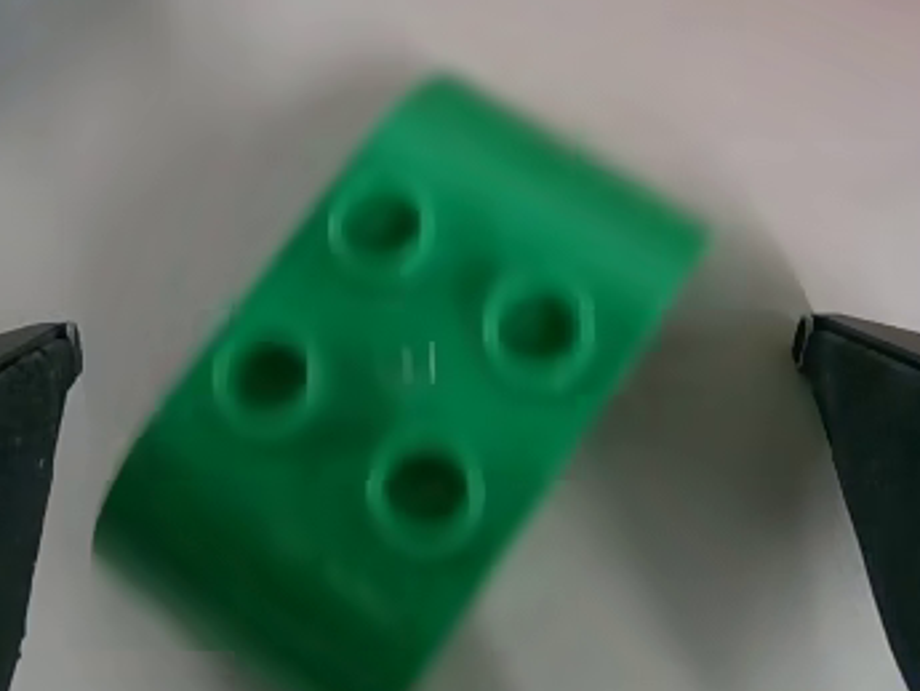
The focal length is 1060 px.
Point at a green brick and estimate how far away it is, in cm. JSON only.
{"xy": [409, 401], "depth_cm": 9.2}
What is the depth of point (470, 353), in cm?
9.3
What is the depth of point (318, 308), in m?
0.10
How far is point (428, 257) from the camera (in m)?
0.10
